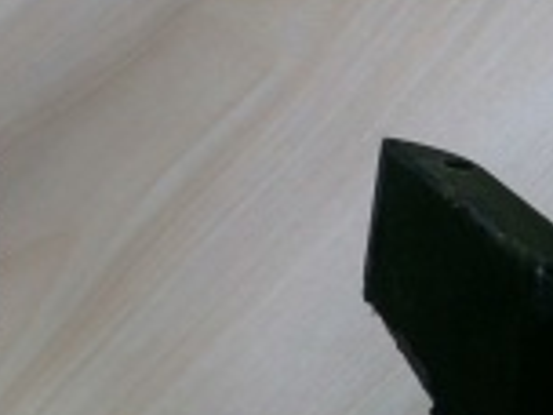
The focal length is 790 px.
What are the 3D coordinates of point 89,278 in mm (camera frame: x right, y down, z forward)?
(-51, 19, 211)

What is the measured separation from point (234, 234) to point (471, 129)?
0.071 meters

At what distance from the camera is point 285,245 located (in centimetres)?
22.2

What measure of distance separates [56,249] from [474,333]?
145 mm

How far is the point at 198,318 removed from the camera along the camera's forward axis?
218mm

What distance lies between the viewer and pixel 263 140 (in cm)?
21.8

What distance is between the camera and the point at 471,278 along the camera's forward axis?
8.8cm

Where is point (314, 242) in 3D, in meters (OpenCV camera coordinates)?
(0.009, 0.009, 0.223)

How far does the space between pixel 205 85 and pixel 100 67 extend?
0.095ft

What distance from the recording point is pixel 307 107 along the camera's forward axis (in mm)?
219

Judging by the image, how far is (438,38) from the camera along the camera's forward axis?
22.5 cm

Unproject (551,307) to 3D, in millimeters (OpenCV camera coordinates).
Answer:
(24, 9, 78)

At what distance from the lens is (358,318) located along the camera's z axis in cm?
22.8

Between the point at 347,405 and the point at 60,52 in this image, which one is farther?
the point at 347,405

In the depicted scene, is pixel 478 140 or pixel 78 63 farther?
pixel 478 140

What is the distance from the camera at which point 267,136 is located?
218mm

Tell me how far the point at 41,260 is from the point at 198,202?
4.5 cm

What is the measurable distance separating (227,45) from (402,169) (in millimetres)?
122

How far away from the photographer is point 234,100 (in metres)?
0.215

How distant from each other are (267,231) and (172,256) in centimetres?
2.7
